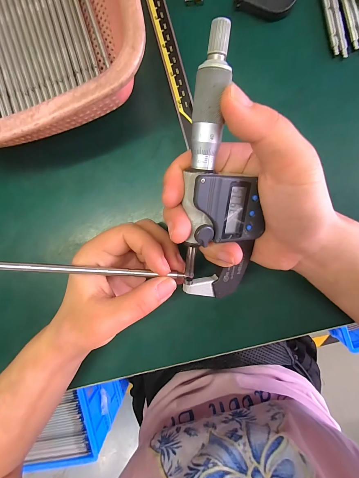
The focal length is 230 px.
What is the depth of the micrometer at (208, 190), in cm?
14.1
